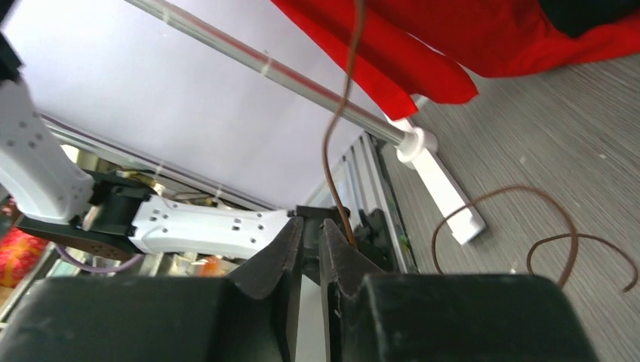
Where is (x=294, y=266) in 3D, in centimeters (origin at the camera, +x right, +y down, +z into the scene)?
(-0.6, 2.4, 9.6)

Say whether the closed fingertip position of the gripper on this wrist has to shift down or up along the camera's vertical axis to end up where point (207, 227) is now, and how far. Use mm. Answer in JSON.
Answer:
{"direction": "down", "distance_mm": 33}

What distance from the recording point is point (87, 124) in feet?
2.103

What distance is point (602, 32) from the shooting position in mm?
294

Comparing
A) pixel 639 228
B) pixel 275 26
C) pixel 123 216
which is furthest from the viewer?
pixel 275 26

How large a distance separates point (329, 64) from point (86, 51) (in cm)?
41.7

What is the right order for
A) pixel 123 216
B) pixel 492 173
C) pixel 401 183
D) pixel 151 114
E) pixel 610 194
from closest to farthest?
pixel 610 194
pixel 492 173
pixel 123 216
pixel 401 183
pixel 151 114

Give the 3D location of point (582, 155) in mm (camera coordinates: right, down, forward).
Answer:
(239, -26, 290)

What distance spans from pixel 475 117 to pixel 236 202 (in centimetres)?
53.1

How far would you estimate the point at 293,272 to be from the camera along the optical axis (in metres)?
0.100

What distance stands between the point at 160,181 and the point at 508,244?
2.163 ft

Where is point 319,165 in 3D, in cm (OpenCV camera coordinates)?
(0.8, -4.4, 73.5)

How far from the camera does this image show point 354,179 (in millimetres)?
634

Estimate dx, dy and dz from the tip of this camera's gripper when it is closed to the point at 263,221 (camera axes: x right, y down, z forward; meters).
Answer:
(-0.060, 0.026, 0.248)

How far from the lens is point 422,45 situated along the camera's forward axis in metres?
0.284

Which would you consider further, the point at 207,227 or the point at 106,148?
the point at 106,148

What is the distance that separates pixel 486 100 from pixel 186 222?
15.95 inches

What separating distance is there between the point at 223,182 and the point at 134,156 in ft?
0.620

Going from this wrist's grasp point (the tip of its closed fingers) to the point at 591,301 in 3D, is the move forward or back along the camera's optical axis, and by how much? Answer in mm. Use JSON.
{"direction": "forward", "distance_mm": 94}

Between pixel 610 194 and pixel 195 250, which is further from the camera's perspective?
pixel 195 250

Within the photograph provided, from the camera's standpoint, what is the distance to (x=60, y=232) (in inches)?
14.24

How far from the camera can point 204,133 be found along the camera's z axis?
0.668m

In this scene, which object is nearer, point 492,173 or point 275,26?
point 492,173

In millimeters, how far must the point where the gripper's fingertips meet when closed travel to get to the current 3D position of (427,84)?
215

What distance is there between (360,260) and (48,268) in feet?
12.957

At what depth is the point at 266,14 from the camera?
0.526 meters

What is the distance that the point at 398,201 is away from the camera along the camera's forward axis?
493mm
